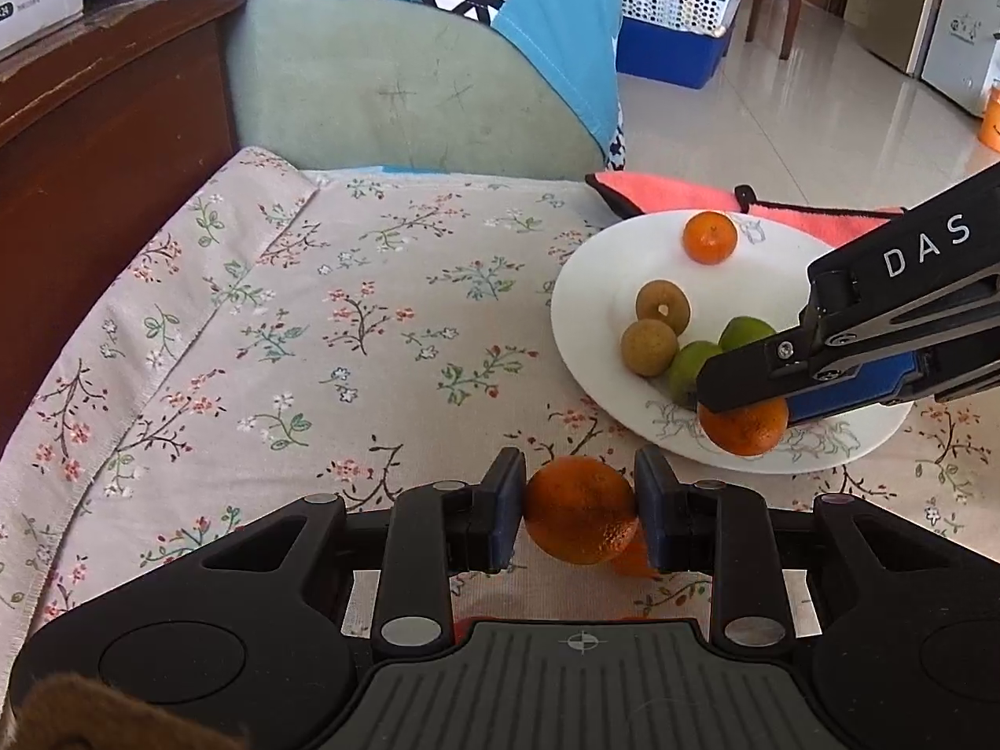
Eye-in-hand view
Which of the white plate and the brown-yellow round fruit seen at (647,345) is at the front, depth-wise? brown-yellow round fruit
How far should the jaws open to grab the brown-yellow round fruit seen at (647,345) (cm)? 2.6
